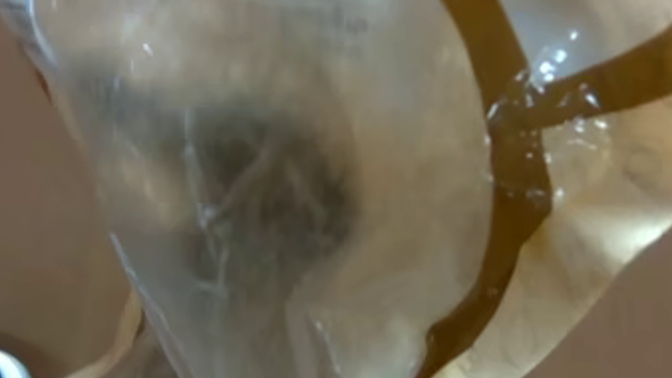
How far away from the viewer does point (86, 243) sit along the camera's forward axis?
0.363 metres

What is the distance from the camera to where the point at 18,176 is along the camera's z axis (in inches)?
13.54

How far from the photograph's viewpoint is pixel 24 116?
321 millimetres

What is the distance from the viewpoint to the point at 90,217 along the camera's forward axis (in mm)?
351

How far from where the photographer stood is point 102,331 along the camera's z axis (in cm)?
40.4

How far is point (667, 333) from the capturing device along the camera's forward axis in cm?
33.6

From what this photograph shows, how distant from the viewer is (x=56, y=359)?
1.403 feet

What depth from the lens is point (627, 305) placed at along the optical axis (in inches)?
12.98

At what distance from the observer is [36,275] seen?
0.385 m
